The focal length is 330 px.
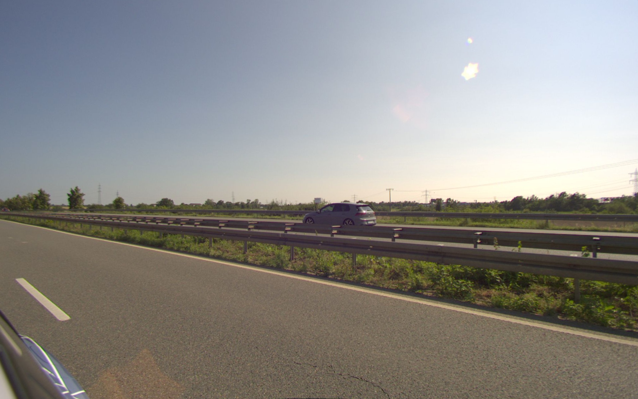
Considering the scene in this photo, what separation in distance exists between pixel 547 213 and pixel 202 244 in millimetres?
16851

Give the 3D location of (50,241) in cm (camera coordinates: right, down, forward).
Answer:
(-1143, 181, 1436)

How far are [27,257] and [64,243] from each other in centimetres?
429

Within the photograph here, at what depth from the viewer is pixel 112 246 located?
12.1m

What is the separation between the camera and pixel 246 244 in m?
11.1

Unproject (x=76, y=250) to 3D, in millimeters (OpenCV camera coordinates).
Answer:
(-7809, 1676, 10913)

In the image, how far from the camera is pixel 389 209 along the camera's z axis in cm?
1521

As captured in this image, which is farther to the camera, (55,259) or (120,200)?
(120,200)

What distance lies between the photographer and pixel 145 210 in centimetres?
5076

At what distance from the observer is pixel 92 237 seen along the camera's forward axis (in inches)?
623

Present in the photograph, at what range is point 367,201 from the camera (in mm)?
16160

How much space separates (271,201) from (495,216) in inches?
976

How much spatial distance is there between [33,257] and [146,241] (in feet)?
11.7

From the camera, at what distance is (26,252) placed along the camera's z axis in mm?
10751

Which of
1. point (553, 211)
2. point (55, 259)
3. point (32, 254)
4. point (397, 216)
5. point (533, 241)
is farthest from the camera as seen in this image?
point (553, 211)

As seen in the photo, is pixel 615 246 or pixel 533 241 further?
pixel 533 241

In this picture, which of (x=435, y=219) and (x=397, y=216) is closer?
(x=397, y=216)

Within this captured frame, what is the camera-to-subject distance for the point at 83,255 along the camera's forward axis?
973 cm

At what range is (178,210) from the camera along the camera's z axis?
52.5 metres

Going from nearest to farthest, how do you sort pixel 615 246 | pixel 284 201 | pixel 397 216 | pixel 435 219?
pixel 615 246
pixel 397 216
pixel 435 219
pixel 284 201

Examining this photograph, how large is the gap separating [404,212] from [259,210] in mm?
20149

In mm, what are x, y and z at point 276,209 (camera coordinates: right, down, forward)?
(-4146, 1219, 36994)

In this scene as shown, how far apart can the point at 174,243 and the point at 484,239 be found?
405 inches
